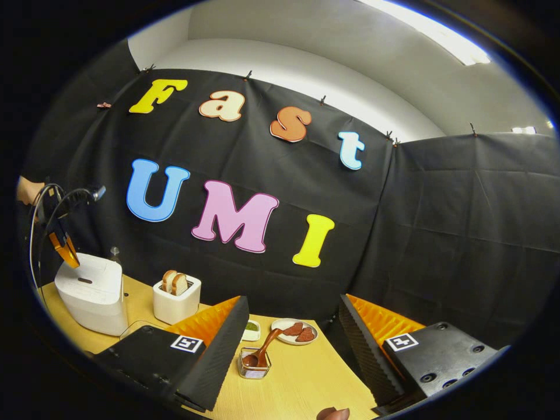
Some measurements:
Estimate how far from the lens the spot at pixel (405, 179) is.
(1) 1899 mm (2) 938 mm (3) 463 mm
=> 2
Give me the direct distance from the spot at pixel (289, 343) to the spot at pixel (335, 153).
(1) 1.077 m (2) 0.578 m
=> 1
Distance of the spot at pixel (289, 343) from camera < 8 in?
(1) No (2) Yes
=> 1
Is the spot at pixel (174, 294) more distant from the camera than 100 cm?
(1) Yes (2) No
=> 2
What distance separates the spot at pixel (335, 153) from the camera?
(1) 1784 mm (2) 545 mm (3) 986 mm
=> 3
